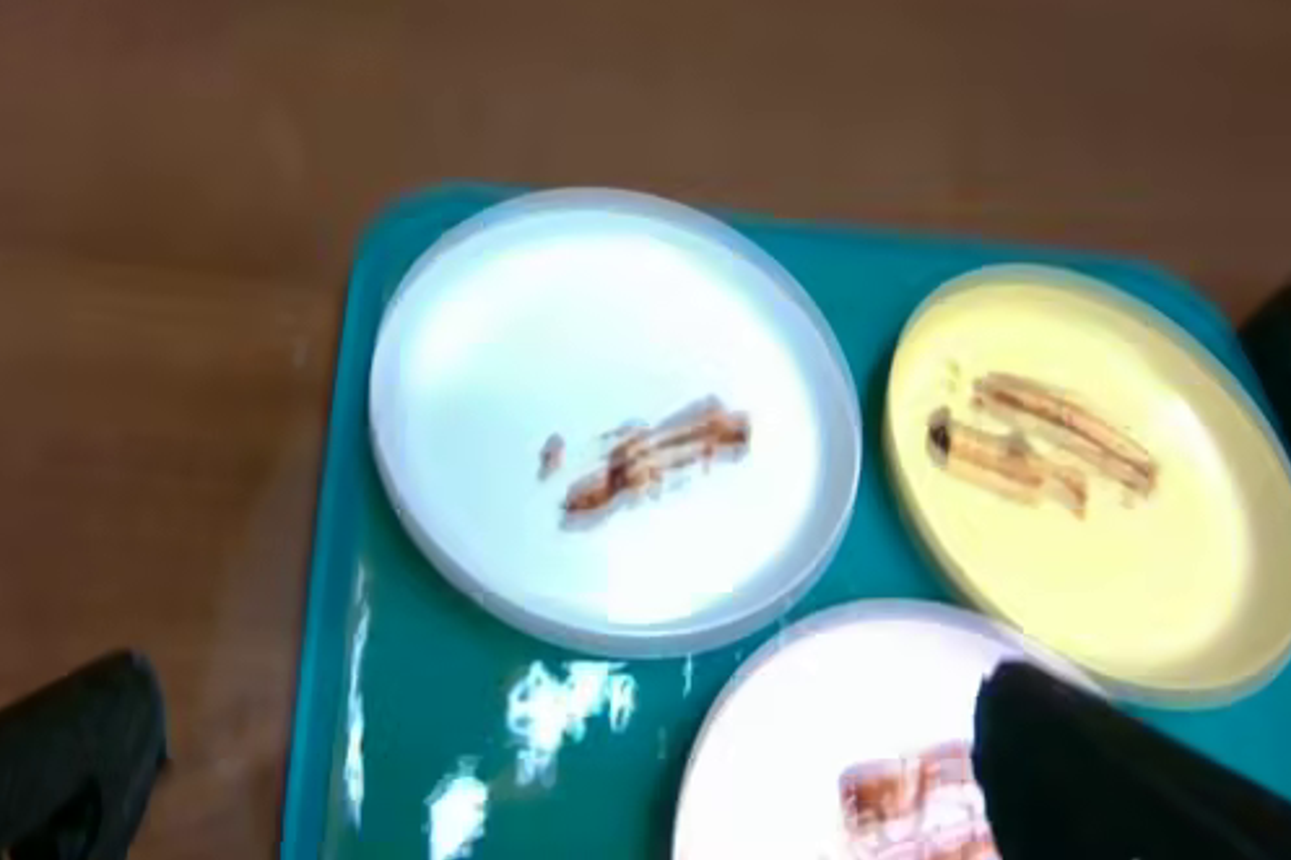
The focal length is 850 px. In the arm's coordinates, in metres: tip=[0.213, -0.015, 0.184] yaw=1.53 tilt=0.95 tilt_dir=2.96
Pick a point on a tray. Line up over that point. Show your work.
Tray: pixel (476, 733)
Where the gripper would land: (445, 784)
Error right in the picture ≈ 0.008 m
Error up in the picture ≈ 0.015 m
Picture right, in the arm's axes = (cos(yaw), sin(yaw)) = (cos(1.53), sin(1.53)) = (0.041, 0.999)
Picture up, in the arm's axes = (-sin(yaw), cos(yaw)) = (-0.999, 0.041)
Move = error right × picture right + error up × picture up = 0.008 × (0.041, 0.999) + 0.015 × (-0.999, 0.041) = (-0.015, 0.009) m
Target = tip + move = (0.213, -0.015) + (-0.015, 0.009) = (0.198, -0.006) m
Length of the move = √((-0.015)² + 0.009²) = 0.017 m
Lined up already (within 0.02 m)? 0.017 < 0.02, so yes
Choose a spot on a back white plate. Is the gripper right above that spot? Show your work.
Back white plate: pixel (614, 409)
Where the gripper would land: (445, 784)
Error right in the picture ≈ 0.055 m
Error up in the picture ≈ 0.135 m
Picture right, in the arm's axes = (cos(yaw), sin(yaw)) = (cos(1.53), sin(1.53)) = (0.041, 0.999)
Picture up, in the arm's axes = (-sin(yaw), cos(yaw)) = (-0.999, 0.041)
Move = error right × picture right + error up × picture up = 0.055 × (0.041, 0.999) + 0.135 × (-0.999, 0.041) = (-0.133, 0.060) m
Target = tip + move = (0.213, -0.015) + (-0.133, 0.060) = (0.080, 0.045) m
Length of the move = √((-0.133)² + 0.060²) = 0.146 m
Lined up (within 0.02 m)? 0.146 ≥ 0.02, so no
